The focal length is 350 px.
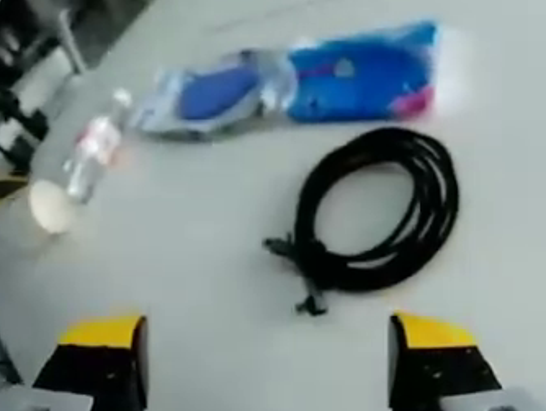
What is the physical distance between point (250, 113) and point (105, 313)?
0.749 feet

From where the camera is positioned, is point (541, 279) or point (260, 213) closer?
point (541, 279)

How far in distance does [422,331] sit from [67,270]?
1.262 ft

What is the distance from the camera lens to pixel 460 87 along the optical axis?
223mm

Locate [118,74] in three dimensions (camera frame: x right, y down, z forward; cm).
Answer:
(-31.6, -26.1, 62.0)

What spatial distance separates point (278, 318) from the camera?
207mm

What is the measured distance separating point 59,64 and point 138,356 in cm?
220.8

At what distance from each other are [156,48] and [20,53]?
4403mm

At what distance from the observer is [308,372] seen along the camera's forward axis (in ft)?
0.593

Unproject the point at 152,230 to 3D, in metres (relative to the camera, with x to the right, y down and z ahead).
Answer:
(-0.110, 0.024, 0.307)

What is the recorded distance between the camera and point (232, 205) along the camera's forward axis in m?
0.275

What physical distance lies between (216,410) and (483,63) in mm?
313

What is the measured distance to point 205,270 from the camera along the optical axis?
0.833 ft

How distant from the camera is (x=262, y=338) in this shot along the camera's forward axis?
0.205m

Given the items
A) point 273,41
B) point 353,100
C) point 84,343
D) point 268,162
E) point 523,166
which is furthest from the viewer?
point 273,41

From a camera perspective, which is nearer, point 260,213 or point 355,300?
point 355,300

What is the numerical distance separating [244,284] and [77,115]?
1.971 ft

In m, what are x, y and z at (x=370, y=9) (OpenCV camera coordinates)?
(0.109, -0.210, 0.323)

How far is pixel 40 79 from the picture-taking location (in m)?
1.648

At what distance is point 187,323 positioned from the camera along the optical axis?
237 mm

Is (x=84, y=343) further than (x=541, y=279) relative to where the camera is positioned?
No

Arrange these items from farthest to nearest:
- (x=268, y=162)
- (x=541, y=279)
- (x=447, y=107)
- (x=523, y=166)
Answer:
1. (x=268, y=162)
2. (x=447, y=107)
3. (x=523, y=166)
4. (x=541, y=279)

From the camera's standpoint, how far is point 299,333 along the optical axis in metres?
0.196
